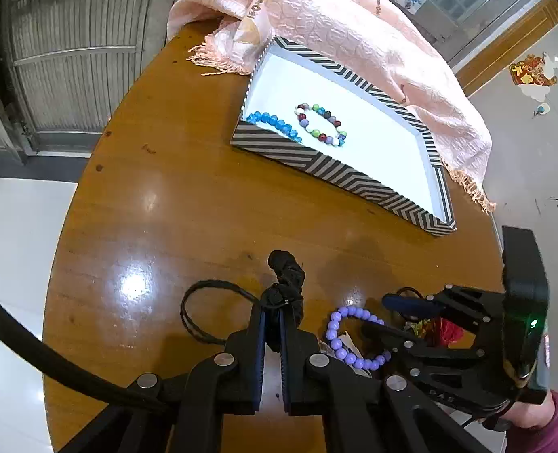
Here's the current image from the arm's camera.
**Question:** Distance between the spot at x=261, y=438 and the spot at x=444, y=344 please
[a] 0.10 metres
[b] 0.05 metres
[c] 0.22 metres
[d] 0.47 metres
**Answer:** c

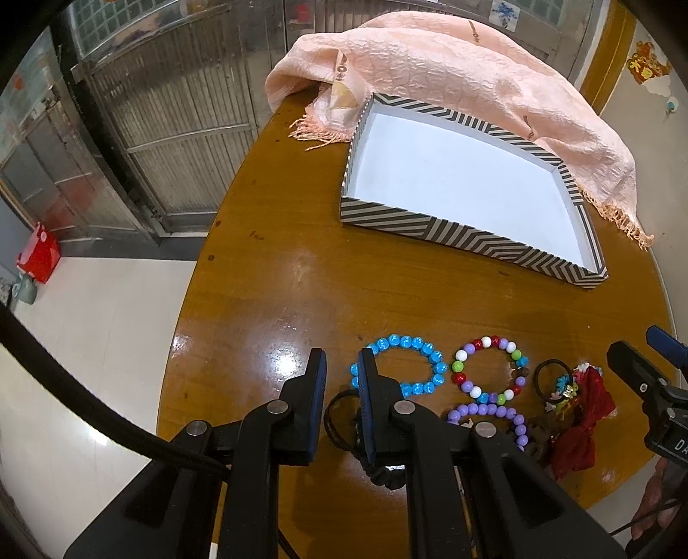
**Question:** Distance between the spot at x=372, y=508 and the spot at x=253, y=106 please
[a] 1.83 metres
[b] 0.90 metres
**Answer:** b

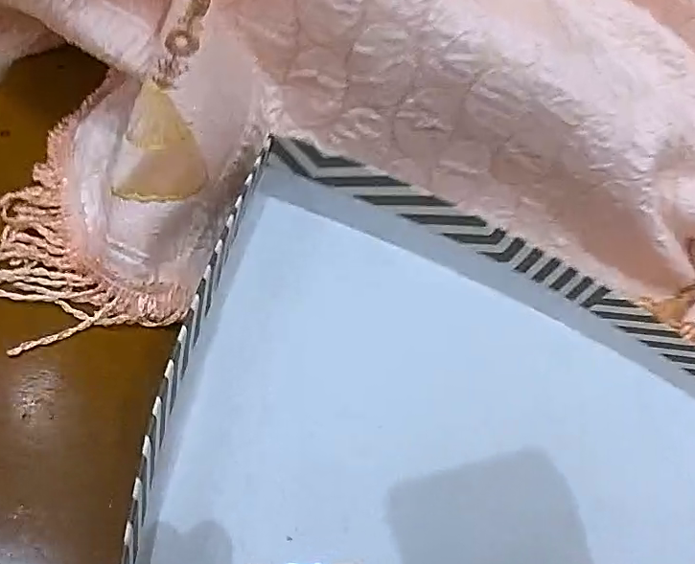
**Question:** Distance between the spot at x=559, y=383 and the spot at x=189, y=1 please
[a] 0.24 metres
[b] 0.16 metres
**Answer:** a

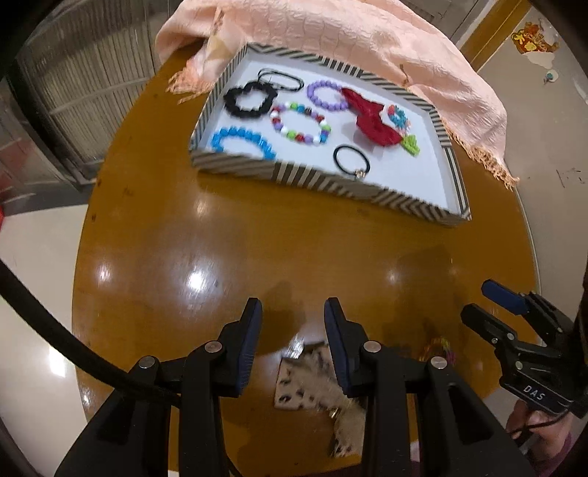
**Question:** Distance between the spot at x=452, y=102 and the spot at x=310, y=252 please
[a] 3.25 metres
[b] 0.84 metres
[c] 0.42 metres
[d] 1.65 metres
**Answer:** c

